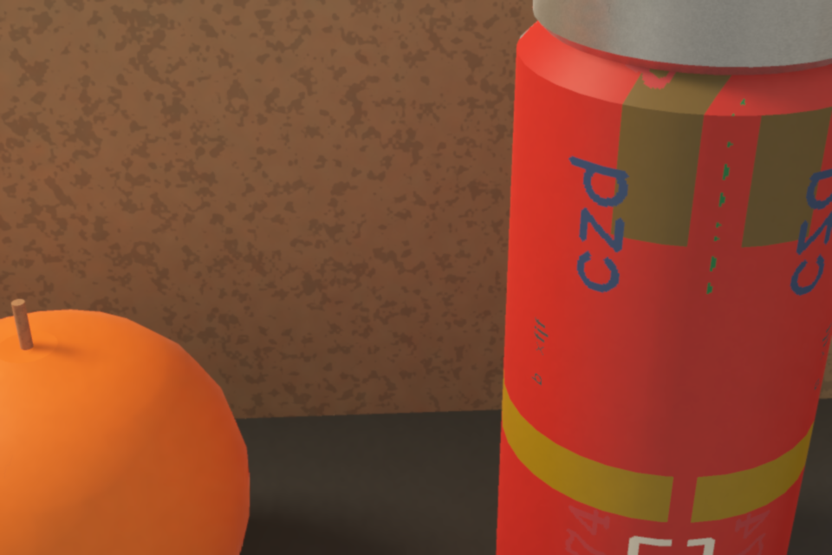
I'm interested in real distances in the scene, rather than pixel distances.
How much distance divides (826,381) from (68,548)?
0.741ft

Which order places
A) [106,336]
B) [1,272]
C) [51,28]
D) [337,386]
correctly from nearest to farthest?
1. [106,336]
2. [51,28]
3. [1,272]
4. [337,386]

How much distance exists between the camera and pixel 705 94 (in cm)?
17.7

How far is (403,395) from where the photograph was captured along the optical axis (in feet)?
1.077

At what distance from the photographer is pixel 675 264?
7.43 inches

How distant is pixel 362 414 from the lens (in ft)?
1.085

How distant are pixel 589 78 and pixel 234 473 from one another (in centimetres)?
11.0

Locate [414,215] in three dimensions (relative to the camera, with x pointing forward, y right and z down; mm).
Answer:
(300, 0, -16)

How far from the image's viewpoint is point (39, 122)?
0.282 m

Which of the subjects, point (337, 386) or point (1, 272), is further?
point (337, 386)

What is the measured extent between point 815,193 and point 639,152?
3.1 centimetres

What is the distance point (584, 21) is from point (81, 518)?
0.408 feet

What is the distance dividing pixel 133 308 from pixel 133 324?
0.069m

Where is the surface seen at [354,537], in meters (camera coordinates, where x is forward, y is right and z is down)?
(0.285, -0.015, 0.066)

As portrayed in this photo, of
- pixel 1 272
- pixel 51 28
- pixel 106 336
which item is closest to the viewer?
pixel 106 336

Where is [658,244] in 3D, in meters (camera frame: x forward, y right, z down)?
(0.188, 0.040, -0.006)

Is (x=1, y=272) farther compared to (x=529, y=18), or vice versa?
(x=1, y=272)

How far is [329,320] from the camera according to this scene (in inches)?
12.38

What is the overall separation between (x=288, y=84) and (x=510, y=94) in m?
0.056

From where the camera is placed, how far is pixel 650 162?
0.182m

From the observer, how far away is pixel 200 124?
0.933 feet

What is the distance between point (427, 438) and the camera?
32.0cm
